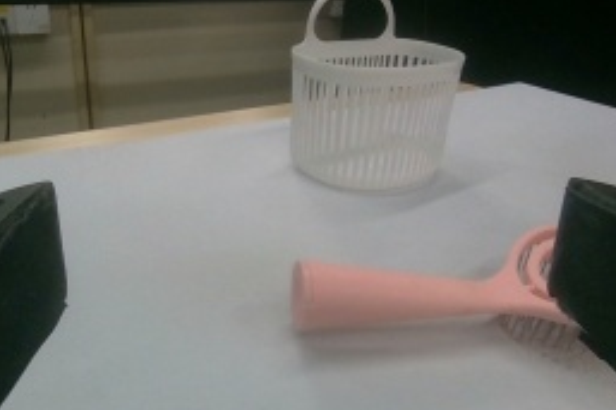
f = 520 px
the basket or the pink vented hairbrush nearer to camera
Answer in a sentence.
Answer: The basket and the pink vented hairbrush differ in depth, and the closer of them is the pink vented hairbrush.
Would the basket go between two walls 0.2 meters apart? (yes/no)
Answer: yes
